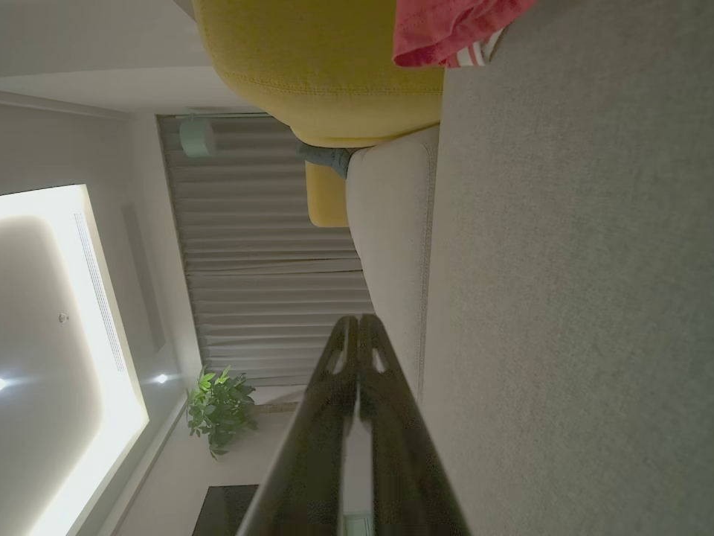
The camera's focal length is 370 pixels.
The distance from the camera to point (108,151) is 3.2 m.
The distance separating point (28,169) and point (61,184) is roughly 0.3 m.
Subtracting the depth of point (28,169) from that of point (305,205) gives 1.6 m.
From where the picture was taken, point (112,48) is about 1.7 m away.
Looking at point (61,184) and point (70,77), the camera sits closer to point (70,77).
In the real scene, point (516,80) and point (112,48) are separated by 2.0 m, point to point.
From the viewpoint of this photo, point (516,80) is 0.2 m away.
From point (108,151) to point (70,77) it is 1.7 m.
